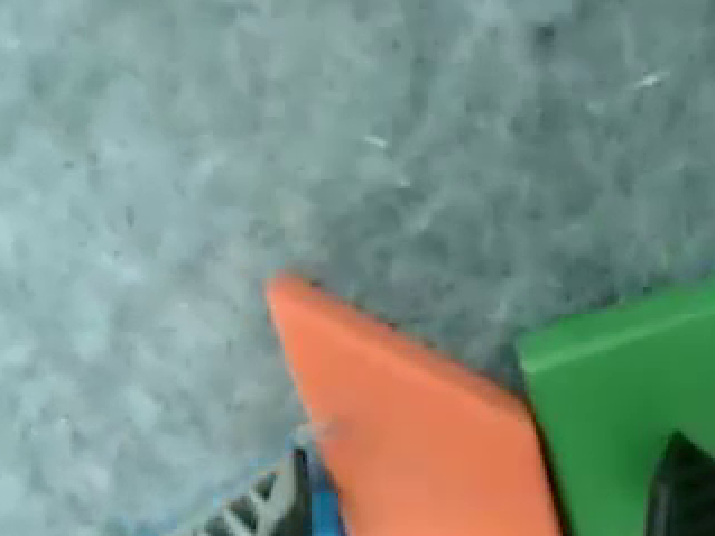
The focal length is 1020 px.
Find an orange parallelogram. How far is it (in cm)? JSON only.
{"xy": [429, 487], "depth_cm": 10.6}
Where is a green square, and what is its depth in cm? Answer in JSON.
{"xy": [698, 384], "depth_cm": 10.4}
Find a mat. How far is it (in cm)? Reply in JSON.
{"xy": [50, 81], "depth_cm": 9.7}
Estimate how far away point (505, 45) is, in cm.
9.5
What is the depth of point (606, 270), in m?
0.104
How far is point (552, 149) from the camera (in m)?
0.099
